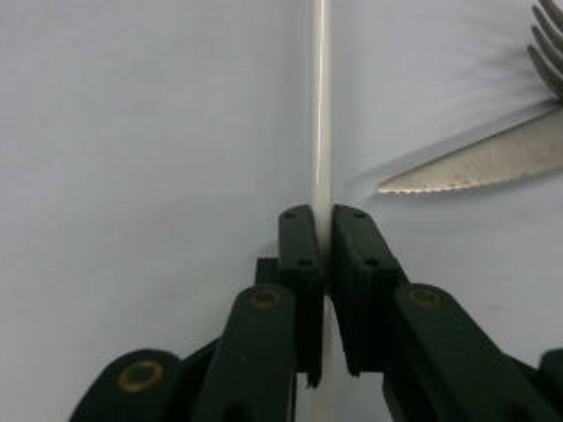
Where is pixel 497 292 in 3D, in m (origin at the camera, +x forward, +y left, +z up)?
(0.123, -0.071, -0.027)

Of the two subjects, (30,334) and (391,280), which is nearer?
(391,280)

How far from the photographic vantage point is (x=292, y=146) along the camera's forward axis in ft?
0.40

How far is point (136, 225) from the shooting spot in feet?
0.39

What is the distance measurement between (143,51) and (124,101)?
1.7 cm

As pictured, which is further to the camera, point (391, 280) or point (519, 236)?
point (519, 236)

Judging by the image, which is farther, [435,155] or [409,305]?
[435,155]

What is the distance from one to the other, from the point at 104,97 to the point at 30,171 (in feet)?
0.11

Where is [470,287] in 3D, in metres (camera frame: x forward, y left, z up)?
(0.123, -0.062, -0.025)

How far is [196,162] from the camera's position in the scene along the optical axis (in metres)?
0.12

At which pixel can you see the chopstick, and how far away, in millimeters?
(321, 106), 108 millimeters

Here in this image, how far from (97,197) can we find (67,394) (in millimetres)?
62

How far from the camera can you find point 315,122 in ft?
0.36

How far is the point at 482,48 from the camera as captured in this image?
0.12 meters

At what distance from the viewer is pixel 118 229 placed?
0.12 metres

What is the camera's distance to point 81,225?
4.70 inches

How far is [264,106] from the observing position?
0.395 ft

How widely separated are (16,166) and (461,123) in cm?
14.1
